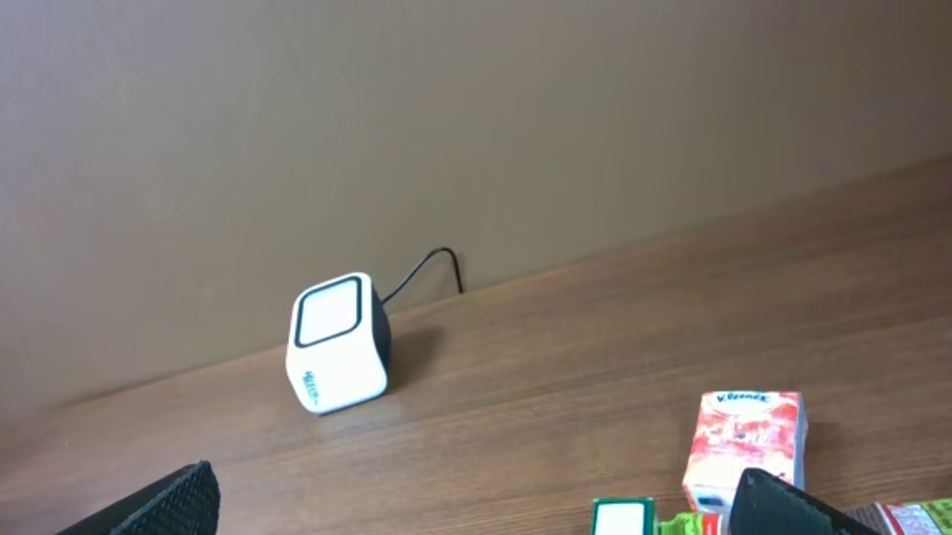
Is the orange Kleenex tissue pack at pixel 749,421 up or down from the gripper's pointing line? In the gripper's frame, the vertical direction toward the orange Kleenex tissue pack at pixel 749,421 is down.
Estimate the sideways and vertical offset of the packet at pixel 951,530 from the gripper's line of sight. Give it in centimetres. Adjust 17.7 cm to the right and 9.1 cm down.
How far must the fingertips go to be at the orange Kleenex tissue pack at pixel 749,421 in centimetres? Close to 24.4 cm.
